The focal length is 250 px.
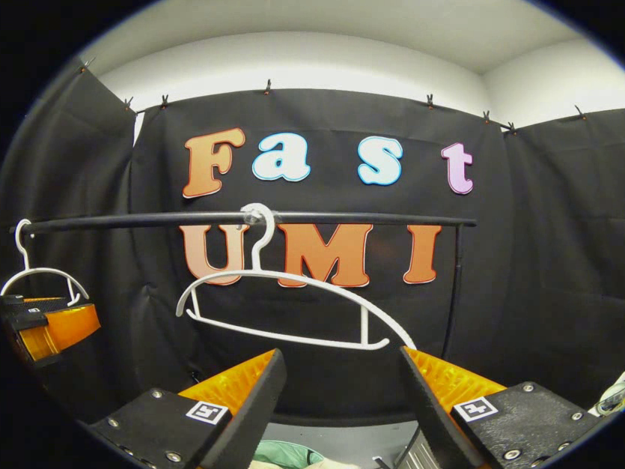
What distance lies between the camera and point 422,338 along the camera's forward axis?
935 mm

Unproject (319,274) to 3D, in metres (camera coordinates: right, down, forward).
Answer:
(0.028, 0.179, 0.924)

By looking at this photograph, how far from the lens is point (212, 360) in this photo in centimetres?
102.9

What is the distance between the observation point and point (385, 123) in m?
0.933

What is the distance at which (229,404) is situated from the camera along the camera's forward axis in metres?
0.077

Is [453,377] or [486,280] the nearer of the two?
[453,377]

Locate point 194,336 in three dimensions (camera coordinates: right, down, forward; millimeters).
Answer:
(-650, 602, 1063)

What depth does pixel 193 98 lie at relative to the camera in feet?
3.024

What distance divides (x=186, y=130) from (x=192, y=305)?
946mm

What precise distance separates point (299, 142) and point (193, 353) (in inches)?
51.45

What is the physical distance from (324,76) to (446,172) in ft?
2.674

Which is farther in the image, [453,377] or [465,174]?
[465,174]

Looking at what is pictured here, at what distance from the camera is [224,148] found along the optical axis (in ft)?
3.043

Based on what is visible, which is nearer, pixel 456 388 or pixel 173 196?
pixel 456 388

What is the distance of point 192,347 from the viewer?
1.043 metres

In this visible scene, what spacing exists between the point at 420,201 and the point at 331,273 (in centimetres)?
50.4

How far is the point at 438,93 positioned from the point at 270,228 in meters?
1.400

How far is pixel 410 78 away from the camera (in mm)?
996

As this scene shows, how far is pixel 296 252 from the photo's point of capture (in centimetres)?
91.9

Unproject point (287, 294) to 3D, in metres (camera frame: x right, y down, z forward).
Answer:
(-0.104, 0.273, 0.937)

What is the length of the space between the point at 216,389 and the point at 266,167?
3.087ft
